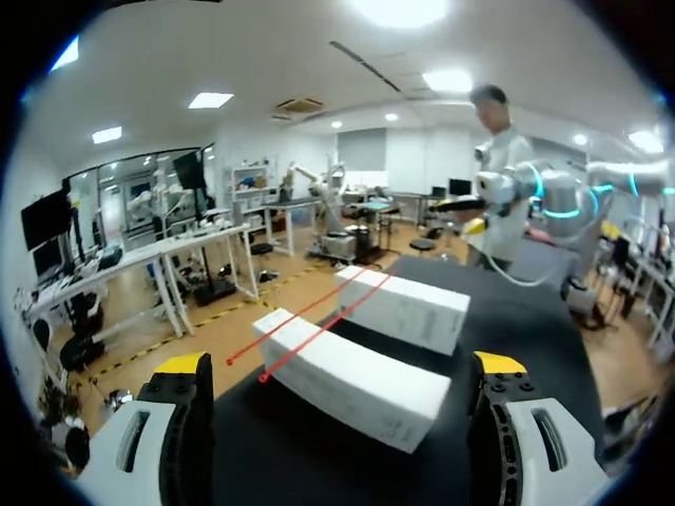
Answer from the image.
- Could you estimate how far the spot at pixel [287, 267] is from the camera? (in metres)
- 2.829 m
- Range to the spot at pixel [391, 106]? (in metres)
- 3.286 m
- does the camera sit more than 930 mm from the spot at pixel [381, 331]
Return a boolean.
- False
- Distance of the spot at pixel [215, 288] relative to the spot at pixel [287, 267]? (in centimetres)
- 98.3 cm
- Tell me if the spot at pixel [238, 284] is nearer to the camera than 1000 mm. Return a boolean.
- False
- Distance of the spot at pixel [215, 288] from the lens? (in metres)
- 2.136 m
